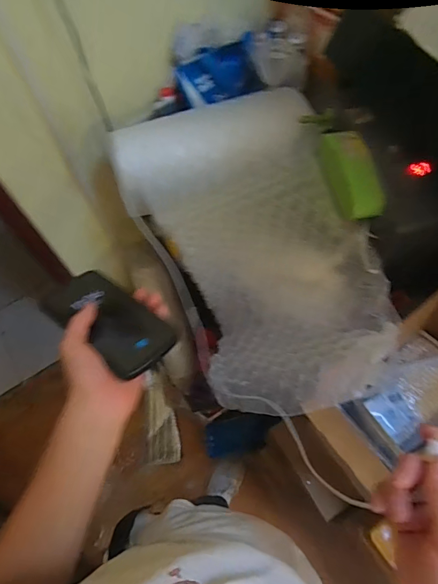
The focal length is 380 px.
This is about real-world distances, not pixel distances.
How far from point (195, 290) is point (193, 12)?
592mm

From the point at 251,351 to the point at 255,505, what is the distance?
0.80 meters

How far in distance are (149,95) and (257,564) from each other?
0.90m

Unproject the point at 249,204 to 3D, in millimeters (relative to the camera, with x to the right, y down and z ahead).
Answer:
(58, -165, 717)

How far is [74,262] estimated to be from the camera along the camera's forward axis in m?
1.10

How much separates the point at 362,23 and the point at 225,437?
1.12 metres

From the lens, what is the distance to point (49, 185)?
93.0cm

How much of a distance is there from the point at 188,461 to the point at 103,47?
1.24 m

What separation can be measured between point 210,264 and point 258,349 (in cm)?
18.7

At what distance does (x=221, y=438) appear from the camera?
47.84 inches

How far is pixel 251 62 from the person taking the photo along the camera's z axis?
2.733 ft

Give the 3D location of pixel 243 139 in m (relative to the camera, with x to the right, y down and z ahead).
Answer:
(0.049, -0.303, 0.753)

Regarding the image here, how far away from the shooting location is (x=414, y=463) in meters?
0.29

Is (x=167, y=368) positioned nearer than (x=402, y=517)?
No

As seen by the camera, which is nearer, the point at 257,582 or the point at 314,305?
the point at 257,582

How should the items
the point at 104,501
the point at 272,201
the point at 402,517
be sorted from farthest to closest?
the point at 104,501, the point at 272,201, the point at 402,517

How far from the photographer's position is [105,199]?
1049 millimetres

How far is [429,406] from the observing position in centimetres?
71.9

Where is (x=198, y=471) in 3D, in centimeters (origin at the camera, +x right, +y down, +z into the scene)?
(-7.2, 62.4, 131.9)

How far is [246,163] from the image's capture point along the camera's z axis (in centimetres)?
74.0

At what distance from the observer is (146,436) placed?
139.5 cm

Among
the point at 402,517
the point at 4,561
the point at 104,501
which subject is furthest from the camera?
the point at 104,501

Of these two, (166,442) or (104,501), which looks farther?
(166,442)
